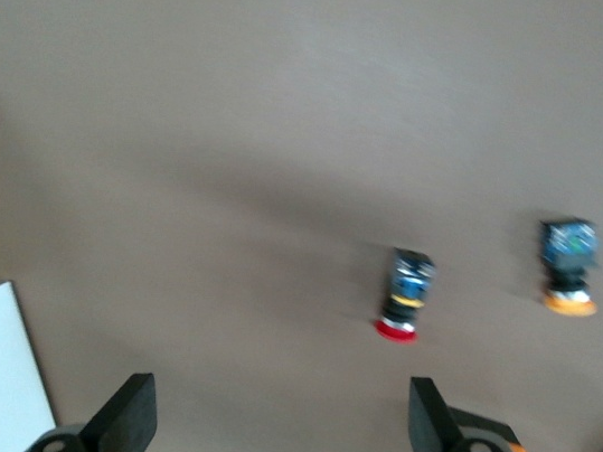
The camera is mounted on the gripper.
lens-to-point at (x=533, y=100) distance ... 355mm
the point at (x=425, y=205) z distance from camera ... 383mm
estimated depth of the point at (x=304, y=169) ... 385mm
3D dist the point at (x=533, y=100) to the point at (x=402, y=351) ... 255mm
